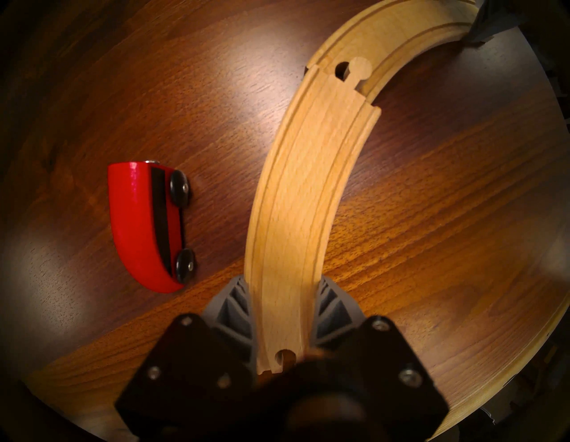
(1) How distant is the surface at x=424, y=128 from the surface at x=156, y=36?
Solution: 17.7 cm
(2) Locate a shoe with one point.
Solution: Not found
(3) What's the spatial distance between the red train located at x=138, y=226 and the surface at x=115, y=312?
Solution: 9.0 cm
(4) Now find how far the surface at x=210, y=16 is from the surface at x=323, y=241.
Solution: 15.2 cm
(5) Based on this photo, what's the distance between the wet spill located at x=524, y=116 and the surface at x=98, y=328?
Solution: Not visible
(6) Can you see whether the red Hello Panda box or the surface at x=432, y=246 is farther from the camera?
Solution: Red Hello Panda box not visible
